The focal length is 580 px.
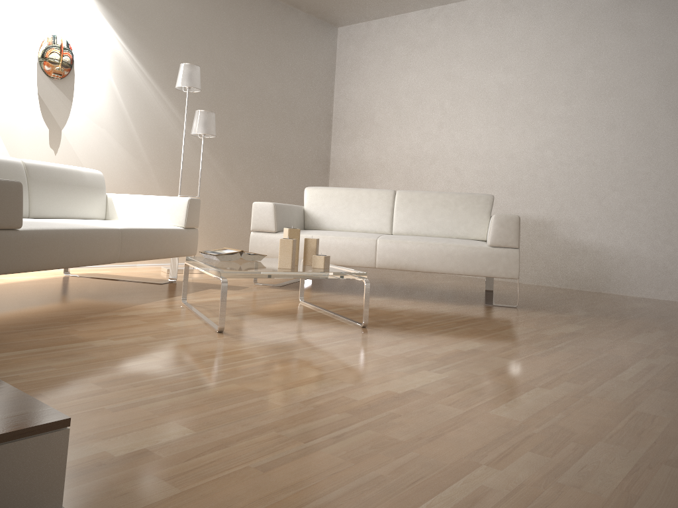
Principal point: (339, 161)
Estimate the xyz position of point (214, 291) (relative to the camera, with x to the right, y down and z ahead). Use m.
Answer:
(-0.77, 0.81, 3.61)

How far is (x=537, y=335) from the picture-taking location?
8.98 feet

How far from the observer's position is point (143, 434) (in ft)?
4.17

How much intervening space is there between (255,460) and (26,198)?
2.68 m

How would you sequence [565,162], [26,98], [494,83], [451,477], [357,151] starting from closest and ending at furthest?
[451,477] < [26,98] < [565,162] < [494,83] < [357,151]

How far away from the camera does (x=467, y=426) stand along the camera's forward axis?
4.71 ft

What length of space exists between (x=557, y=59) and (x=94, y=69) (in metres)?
4.02

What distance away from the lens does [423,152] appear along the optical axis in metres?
6.09

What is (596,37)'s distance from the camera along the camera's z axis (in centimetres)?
510

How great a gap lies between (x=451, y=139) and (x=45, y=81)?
3710mm

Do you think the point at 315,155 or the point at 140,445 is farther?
the point at 315,155

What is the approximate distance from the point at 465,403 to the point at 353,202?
288 centimetres

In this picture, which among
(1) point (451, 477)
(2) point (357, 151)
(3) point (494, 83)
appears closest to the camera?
(1) point (451, 477)

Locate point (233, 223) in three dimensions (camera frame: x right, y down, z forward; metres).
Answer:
(-1.04, 0.61, 5.72)

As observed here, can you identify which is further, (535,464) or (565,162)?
(565,162)

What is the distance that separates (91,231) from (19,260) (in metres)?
0.47

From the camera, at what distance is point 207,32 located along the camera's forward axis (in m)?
5.52

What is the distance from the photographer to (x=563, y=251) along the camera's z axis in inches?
200

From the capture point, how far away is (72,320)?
2469mm

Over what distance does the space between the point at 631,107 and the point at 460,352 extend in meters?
3.47

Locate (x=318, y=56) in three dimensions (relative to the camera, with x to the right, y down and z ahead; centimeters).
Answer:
(-24, -122, 676)

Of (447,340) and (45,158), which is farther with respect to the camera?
(45,158)

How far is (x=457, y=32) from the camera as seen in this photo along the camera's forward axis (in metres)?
5.99
